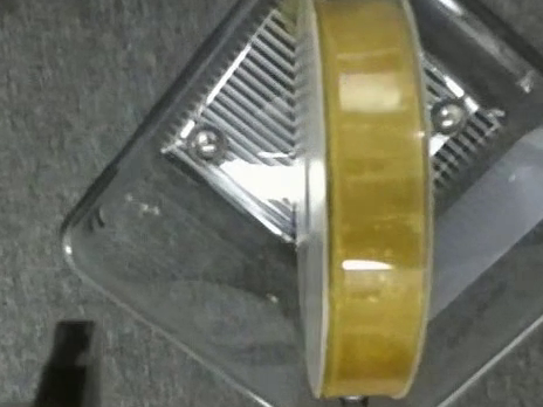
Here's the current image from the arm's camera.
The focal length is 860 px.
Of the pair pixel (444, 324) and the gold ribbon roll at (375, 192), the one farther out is pixel (444, 324).
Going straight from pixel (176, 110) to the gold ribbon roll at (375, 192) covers 116 mm.
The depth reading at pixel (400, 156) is 162 mm.
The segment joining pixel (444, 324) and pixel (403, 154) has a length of 86 mm.
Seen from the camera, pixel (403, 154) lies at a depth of 162 mm.
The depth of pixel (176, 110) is 264 mm.
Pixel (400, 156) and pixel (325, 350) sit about 44 mm from each other.
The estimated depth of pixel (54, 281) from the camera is 289 mm.
